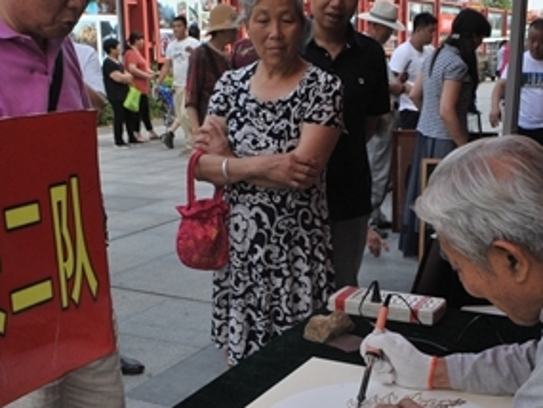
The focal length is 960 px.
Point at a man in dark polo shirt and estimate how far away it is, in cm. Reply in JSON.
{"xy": [357, 96], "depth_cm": 345.7}
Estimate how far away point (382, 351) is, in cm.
204.7
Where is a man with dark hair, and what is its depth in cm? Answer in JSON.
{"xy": [18, 84], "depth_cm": 224.0}
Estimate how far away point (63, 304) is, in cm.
191.3
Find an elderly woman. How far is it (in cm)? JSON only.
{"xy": [271, 174], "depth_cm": 265.1}
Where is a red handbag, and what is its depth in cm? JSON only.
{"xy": [202, 227], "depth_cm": 273.3}
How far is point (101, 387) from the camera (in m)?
2.393
